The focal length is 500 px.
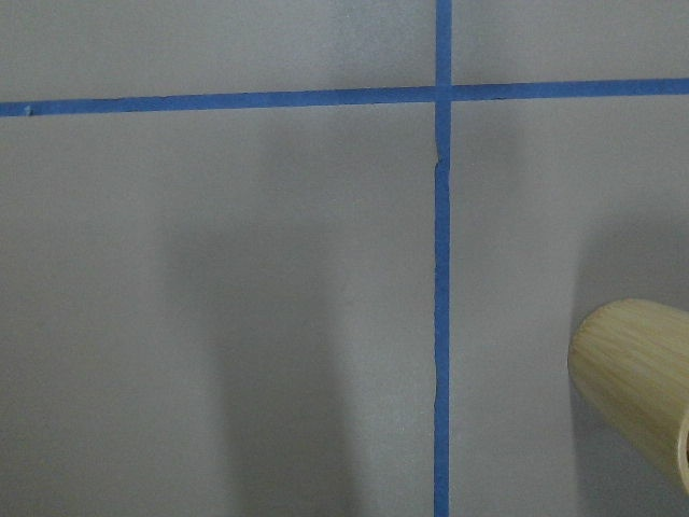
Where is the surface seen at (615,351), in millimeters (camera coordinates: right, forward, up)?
(148, 272, -52)

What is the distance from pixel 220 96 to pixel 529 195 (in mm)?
216

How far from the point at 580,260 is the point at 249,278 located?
0.726 ft

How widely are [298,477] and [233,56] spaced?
0.294m

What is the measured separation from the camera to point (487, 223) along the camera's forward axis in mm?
328

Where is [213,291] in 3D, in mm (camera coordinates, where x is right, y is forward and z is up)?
(-92, 346, -24)

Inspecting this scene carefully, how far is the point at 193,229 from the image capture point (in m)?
0.344

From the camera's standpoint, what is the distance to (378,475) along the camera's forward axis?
34.6cm

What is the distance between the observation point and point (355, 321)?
0.340 m

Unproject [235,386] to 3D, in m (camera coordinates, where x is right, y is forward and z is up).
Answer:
(-0.078, 0.350, -0.091)

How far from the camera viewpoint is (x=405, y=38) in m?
0.325

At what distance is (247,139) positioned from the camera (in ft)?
1.106

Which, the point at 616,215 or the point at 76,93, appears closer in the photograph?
the point at 616,215

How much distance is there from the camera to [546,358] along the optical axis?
331mm

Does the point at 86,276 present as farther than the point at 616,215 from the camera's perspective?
Yes

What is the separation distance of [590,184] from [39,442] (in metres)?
0.427

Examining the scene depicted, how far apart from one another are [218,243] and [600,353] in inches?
9.84

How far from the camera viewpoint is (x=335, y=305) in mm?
340

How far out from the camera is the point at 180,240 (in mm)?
346

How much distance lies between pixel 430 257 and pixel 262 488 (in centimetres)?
20.1
